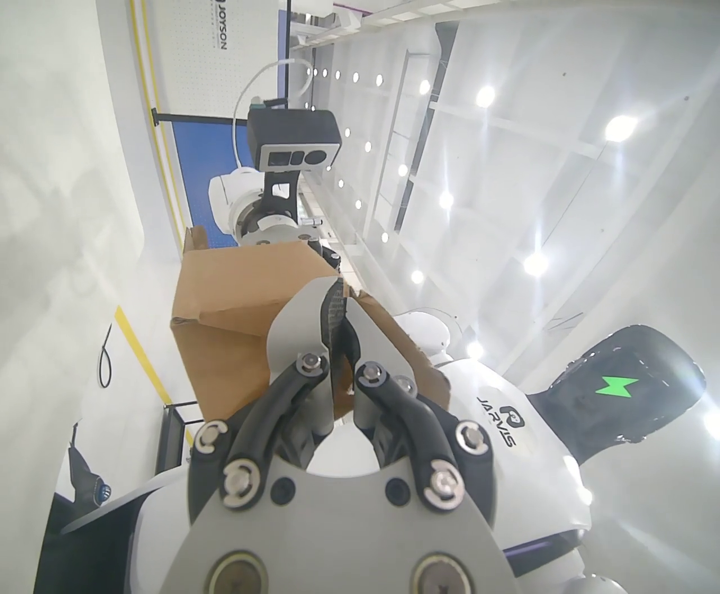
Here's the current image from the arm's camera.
> depth check: the point at (302,516) vs the point at (372,334), which is farther
The point at (372,334) lies farther out.
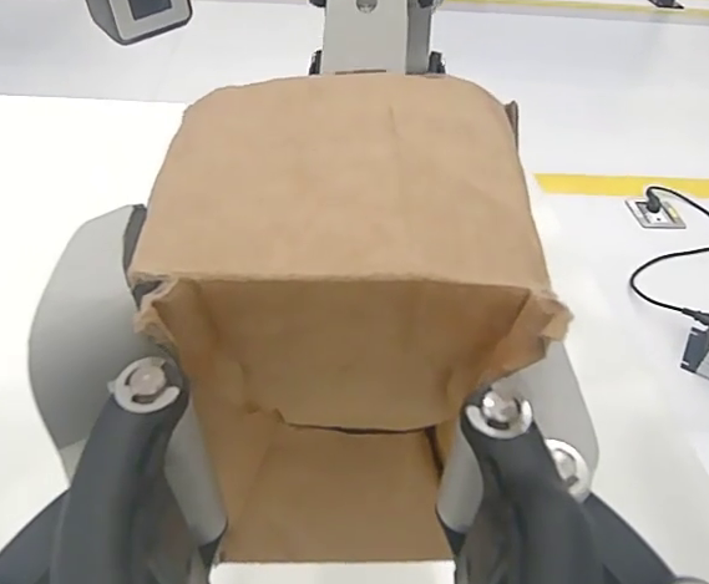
> depth check: the point at (35,21) vs the point at (279,543), which is farther
The point at (35,21) lies farther out.
